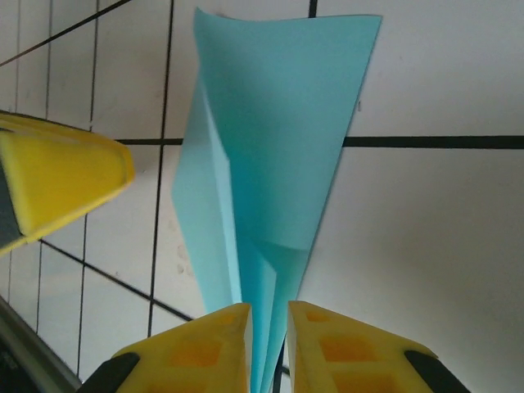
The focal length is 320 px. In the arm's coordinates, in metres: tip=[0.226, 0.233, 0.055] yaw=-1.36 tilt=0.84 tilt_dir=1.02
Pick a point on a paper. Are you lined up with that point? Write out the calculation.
Paper: at (279, 83)
Spot straight below the gripper: (337, 292)
Error right in the image ≈ -0.024 m
Error up in the image ≈ 0.090 m
Image right, in the arm's axes = (cos(yaw), sin(yaw)) = (cos(-1.36), sin(-1.36)) = (0.209, -0.978)
Image up, in the arm's axes = (-sin(yaw), cos(yaw)) = (0.978, 0.209)
Move = error right × image right + error up × image up = -0.024 × (0.209, -0.978) + 0.090 × (0.978, 0.209) = (0.083, 0.042) m
Target = tip + move = (0.226, 0.233) + (0.083, 0.042) = (0.309, 0.275) m
Length of the move = √(0.083² + 0.042²) = 0.093 m
Lined up (within 0.02 m)? 0.093 ≥ 0.02, so no
